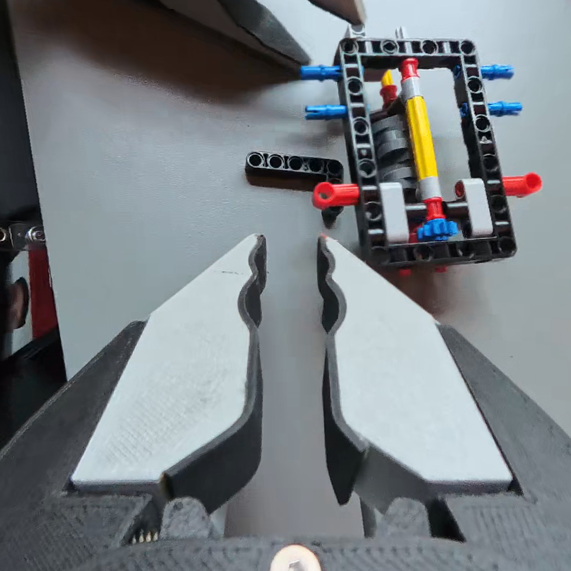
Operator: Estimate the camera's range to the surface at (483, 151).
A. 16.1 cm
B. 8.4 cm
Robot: A
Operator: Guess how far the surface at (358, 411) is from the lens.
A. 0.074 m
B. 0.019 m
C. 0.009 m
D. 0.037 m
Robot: A
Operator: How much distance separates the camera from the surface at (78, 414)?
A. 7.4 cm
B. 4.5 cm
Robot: A
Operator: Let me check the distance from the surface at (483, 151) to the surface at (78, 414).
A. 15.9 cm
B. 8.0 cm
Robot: A
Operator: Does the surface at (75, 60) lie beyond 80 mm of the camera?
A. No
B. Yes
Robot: B
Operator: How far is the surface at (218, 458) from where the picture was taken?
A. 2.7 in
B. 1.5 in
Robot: A
